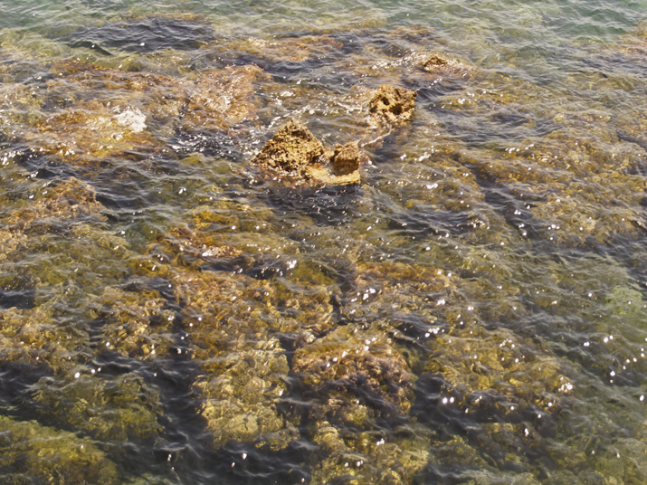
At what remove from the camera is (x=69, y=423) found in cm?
2190

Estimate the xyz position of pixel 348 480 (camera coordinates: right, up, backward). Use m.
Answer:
(0.47, -5.72, -22.32)

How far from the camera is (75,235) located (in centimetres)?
2786

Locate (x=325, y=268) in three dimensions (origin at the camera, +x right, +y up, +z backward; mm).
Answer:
(-133, -807, -28589)

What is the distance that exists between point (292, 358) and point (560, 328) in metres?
8.04

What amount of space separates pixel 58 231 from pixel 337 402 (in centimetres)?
1050

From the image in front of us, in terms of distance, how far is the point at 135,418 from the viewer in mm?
22384

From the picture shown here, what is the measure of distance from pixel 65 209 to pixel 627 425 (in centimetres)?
1703

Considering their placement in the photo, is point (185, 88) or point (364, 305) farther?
point (185, 88)

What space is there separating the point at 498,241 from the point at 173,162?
11.1 metres

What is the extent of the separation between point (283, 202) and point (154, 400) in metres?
10.4

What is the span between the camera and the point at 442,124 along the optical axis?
123 ft

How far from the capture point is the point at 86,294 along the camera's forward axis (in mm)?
25745

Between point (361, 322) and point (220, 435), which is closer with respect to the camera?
point (220, 435)

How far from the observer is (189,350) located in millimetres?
24659

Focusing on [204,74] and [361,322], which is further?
[204,74]

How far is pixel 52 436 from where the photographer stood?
21.4 meters

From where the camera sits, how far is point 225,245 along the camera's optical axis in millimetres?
28677

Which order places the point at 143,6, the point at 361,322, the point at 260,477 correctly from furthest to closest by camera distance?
the point at 143,6, the point at 361,322, the point at 260,477

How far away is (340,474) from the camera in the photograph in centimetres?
2240

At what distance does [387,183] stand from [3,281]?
46.5 feet

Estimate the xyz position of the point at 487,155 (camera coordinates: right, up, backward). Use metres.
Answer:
(5.40, 3.09, -35.61)

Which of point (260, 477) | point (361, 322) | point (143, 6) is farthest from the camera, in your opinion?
point (143, 6)
